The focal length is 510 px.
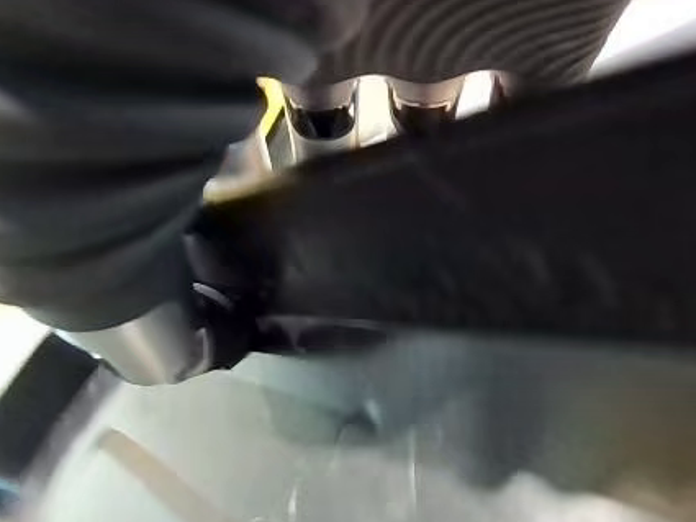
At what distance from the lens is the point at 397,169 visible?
0.09m

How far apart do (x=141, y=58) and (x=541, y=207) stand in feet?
0.19

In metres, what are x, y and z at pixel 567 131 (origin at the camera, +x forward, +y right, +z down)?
(0.068, 0.029, -0.017)

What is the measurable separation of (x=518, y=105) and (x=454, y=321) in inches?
1.66

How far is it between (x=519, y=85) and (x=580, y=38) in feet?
0.04

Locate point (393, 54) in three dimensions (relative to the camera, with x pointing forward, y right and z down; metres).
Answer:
(0.082, 0.007, -0.031)

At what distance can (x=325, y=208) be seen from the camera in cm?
10.0

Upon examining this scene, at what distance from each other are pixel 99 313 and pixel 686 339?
0.315ft

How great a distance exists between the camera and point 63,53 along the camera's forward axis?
0.05 metres

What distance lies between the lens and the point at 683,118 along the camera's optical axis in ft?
0.21

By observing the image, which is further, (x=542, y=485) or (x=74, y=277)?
(x=542, y=485)

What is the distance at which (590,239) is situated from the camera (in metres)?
0.08

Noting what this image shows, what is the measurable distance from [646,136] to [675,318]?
0.03m

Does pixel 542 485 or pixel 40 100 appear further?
pixel 542 485

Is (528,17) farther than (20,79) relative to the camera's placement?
Yes

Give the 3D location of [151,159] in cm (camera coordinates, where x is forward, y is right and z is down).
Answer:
(6.6, -2.3, -1.2)

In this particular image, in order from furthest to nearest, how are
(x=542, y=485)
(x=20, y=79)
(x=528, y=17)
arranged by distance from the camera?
(x=542, y=485)
(x=528, y=17)
(x=20, y=79)

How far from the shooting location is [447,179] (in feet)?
0.27

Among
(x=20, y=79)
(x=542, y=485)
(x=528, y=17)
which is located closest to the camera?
(x=20, y=79)

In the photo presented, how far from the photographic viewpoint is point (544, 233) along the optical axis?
85 millimetres

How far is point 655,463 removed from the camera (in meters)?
0.10

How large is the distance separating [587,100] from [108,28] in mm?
53

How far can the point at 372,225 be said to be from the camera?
0.10 meters
